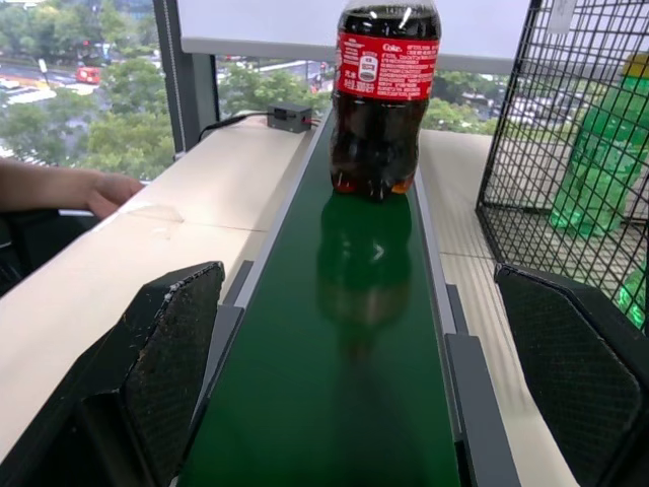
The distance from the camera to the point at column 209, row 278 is 93 mm.
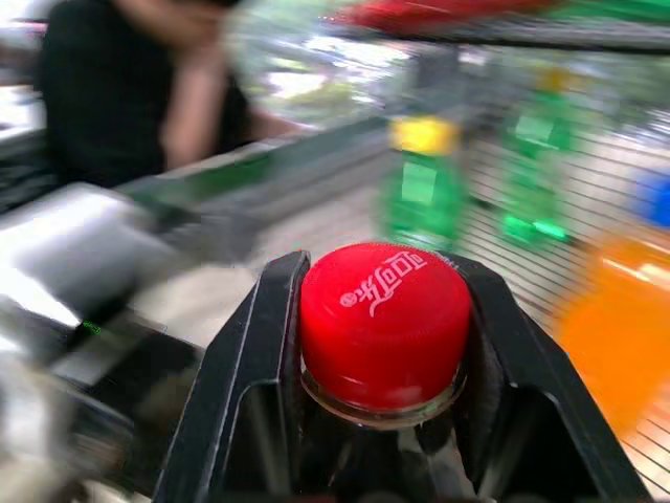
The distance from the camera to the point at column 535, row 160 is 346 mm.
